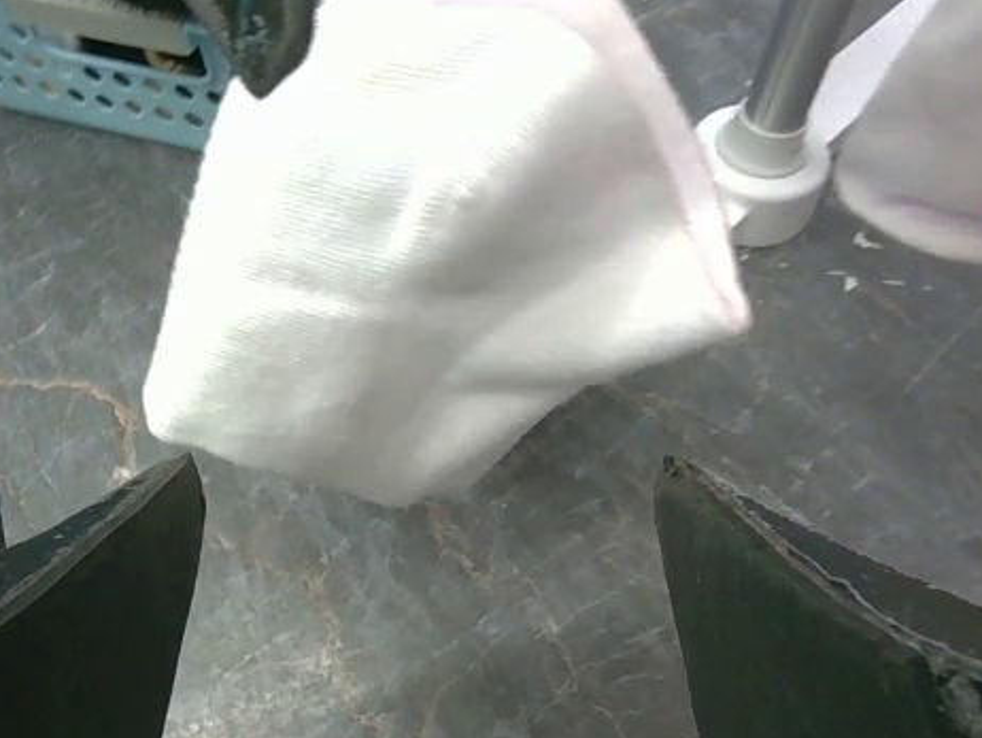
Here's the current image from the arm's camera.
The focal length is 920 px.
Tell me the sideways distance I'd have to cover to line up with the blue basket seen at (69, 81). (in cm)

Roughly 16.0 cm left for the blue basket seen at (69, 81).

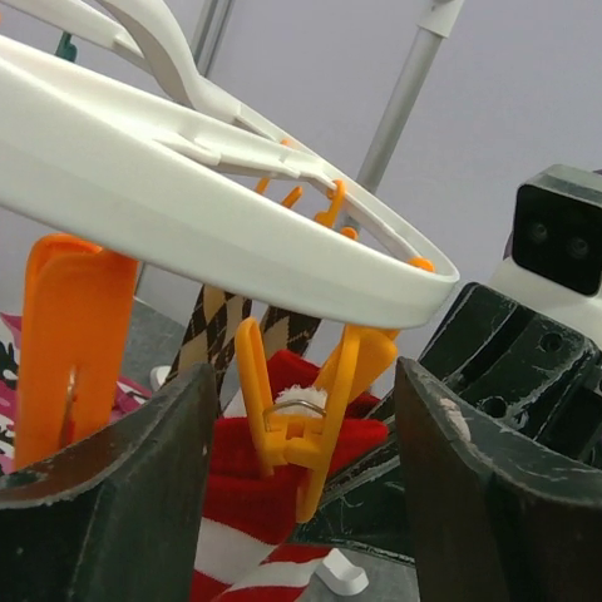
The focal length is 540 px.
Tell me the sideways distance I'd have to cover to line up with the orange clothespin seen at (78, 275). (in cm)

Roughly 4.1 cm left for the orange clothespin seen at (78, 275).

